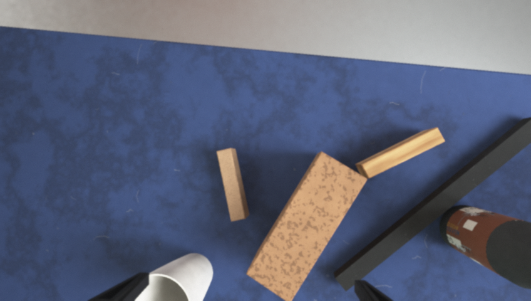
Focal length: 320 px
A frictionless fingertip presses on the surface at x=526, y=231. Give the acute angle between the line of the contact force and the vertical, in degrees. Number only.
72
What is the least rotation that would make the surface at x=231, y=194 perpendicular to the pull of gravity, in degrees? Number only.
0
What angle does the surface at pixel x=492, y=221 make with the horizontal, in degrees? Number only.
90
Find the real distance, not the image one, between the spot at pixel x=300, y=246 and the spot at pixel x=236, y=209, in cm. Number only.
7.9
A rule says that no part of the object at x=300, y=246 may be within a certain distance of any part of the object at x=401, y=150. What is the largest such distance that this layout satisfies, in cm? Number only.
0.6
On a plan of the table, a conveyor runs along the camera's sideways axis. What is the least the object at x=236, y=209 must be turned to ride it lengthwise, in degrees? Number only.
78
